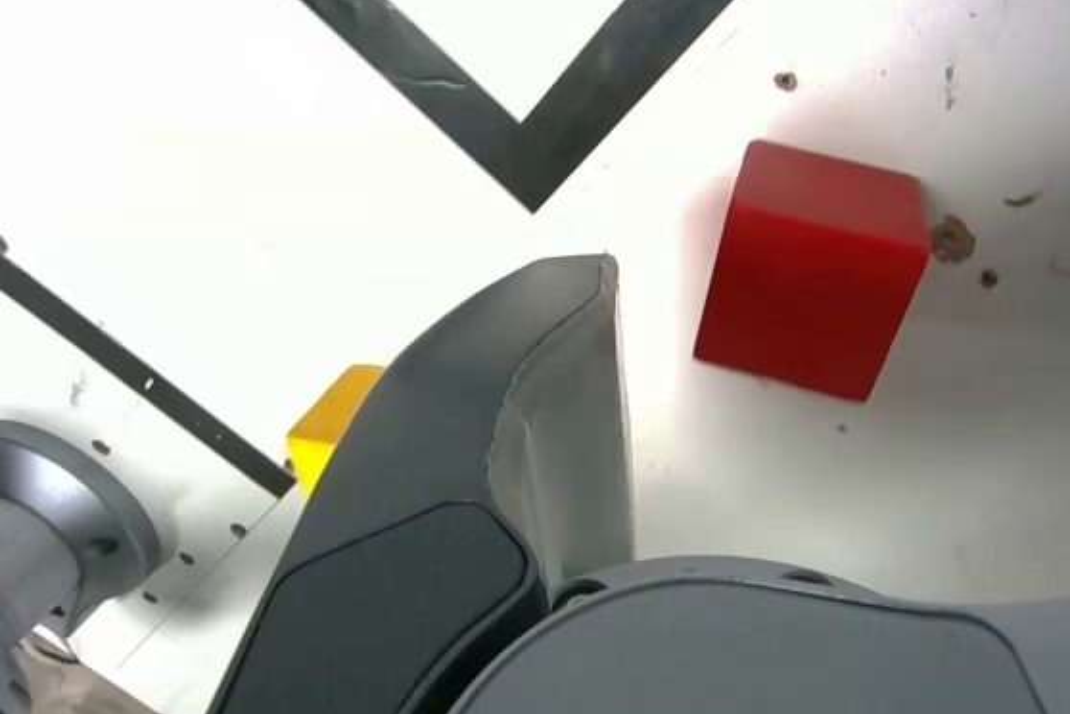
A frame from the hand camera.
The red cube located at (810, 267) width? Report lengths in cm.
3.9 cm
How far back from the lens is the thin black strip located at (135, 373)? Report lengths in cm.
29.4 cm
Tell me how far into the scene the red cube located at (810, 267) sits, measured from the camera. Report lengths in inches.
5.9 in
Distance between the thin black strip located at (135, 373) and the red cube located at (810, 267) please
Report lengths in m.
0.271 m
